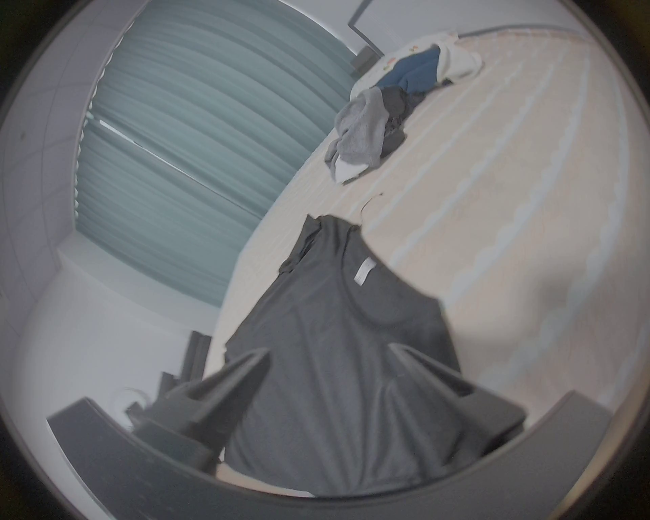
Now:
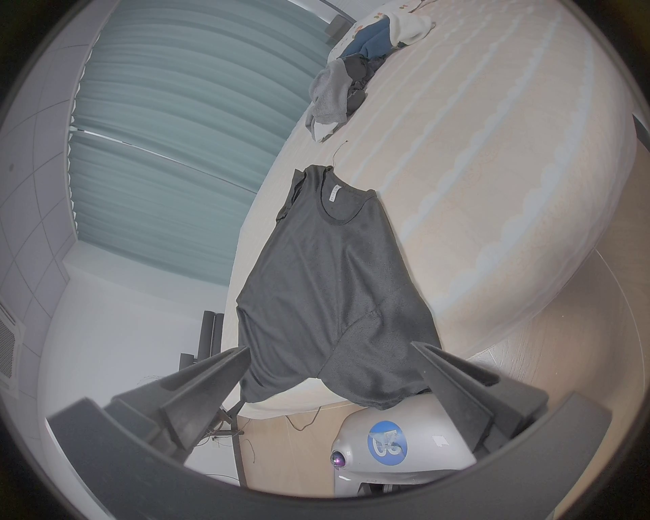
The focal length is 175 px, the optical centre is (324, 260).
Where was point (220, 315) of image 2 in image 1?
[207, 340]
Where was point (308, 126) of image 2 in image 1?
[327, 161]
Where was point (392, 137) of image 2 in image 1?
[459, 209]
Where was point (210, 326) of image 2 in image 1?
[194, 349]
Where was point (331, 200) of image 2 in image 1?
[358, 281]
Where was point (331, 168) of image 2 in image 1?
[358, 228]
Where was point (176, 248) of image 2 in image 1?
[171, 261]
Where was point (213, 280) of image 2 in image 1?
[206, 299]
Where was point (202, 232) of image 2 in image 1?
[201, 250]
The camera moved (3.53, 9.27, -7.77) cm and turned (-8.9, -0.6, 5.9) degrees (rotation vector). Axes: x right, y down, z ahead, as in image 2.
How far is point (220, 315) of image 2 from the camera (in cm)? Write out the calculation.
Match in image 1: (207, 340)
Lens distortion: too large to triangulate
Depth by eye ≈ 221.0 cm
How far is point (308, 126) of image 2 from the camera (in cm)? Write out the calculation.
Match in image 1: (327, 161)
Lens distortion: too large to triangulate
Depth by eye ≈ 49.2 cm
